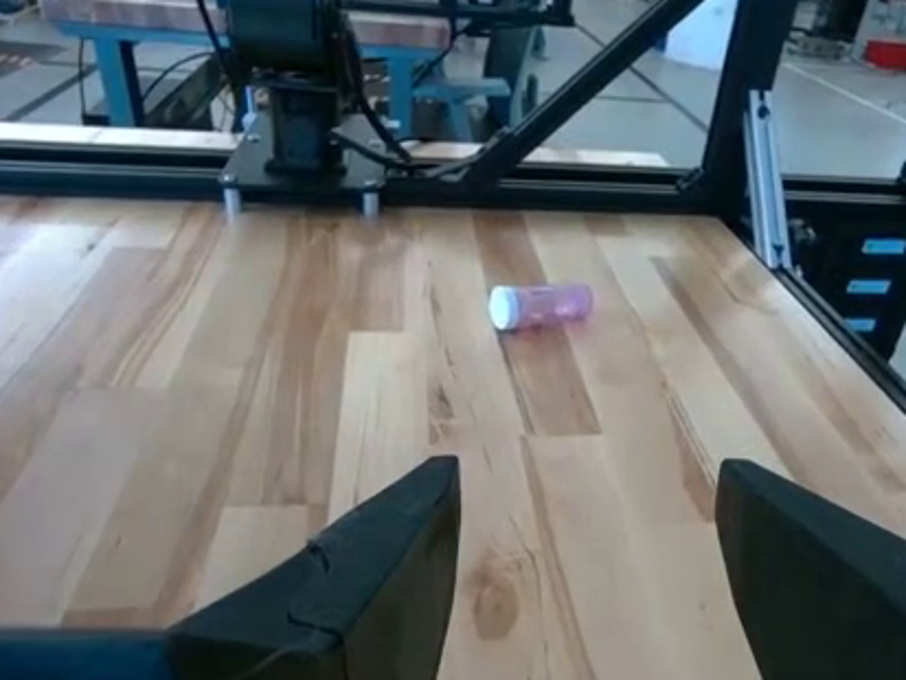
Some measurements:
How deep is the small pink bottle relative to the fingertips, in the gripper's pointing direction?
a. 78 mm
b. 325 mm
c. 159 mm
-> b. 325 mm
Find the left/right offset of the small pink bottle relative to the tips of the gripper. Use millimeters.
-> left 19 mm
